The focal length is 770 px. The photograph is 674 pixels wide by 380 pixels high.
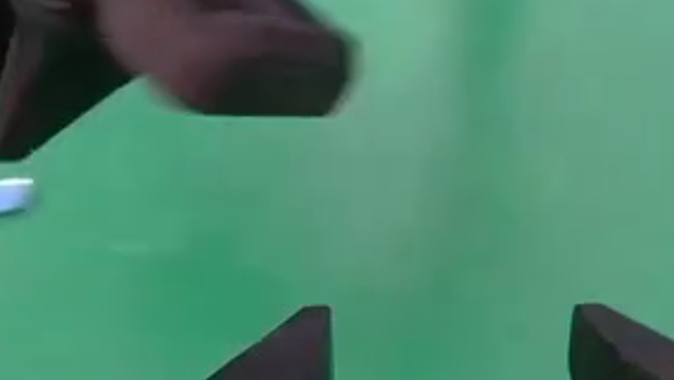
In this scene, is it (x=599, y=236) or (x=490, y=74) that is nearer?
(x=599, y=236)

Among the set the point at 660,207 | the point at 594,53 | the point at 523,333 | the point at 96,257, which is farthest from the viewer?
the point at 594,53

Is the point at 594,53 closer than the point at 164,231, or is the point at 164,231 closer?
the point at 164,231

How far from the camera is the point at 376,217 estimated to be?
0.29 m

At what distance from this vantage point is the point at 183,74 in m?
0.15

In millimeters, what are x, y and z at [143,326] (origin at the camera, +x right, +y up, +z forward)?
(-67, -48, 270)

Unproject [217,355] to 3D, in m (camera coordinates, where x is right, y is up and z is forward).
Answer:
(-0.040, -0.055, 0.259)

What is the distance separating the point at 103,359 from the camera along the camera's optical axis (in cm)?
26.4

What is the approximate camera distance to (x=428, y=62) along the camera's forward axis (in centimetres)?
33.8

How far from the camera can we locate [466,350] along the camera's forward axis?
0.809 ft

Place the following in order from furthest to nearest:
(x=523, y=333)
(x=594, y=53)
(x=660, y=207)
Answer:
(x=594, y=53) > (x=660, y=207) > (x=523, y=333)

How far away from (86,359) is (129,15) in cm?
15.0

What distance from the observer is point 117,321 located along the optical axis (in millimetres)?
273

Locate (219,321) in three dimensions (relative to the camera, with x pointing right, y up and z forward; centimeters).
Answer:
(-4.0, -4.6, 26.7)

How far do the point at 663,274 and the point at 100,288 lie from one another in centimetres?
19.8

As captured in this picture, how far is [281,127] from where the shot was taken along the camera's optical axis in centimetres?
32.5

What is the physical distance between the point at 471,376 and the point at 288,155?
120mm

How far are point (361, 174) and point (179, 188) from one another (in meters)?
0.07

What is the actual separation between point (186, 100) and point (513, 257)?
0.506ft

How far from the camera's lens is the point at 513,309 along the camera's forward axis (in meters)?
0.25

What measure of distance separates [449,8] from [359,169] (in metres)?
0.11

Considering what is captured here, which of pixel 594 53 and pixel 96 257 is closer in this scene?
pixel 96 257

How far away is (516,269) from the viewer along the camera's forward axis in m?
0.26
